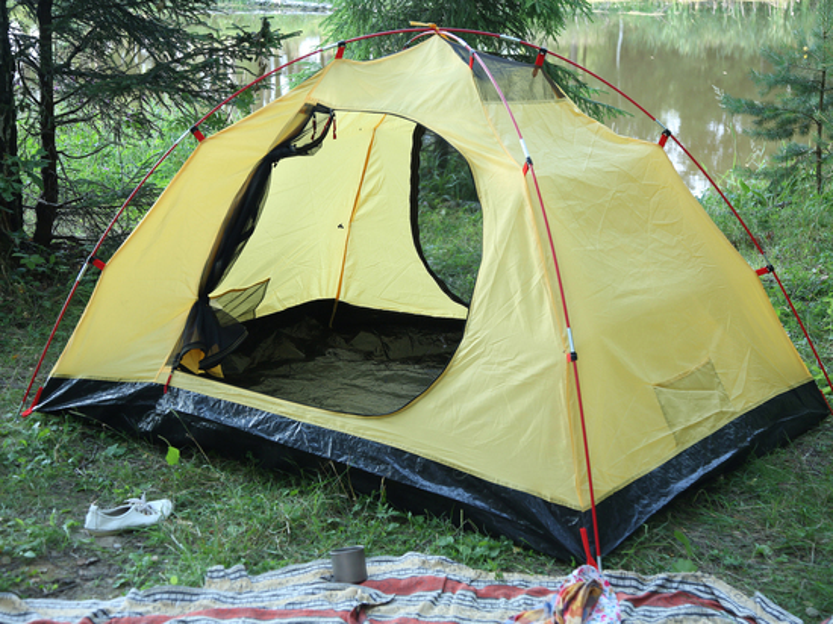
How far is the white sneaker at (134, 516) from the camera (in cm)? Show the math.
Opposite edges: (84, 521), (173, 505)
True size across the line of sight ~ 29.4 cm
Size in pixels = sqrt((173 - 84)**2 + (521 - 505)**2) = 90 px
Focal length ~ 740 px
Depth = focal length * true size / size in pixels = 740 * 29.4 / 90 = 241.7 cm
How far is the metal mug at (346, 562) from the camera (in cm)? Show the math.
Opposite edges: (352, 546), (352, 583)
True size across the line of sight ~ 10.7 cm
Size in pixels = 583 - 546 = 37 px
Depth = focal length * true size / size in pixels = 740 * 10.7 / 37 = 214.0 cm
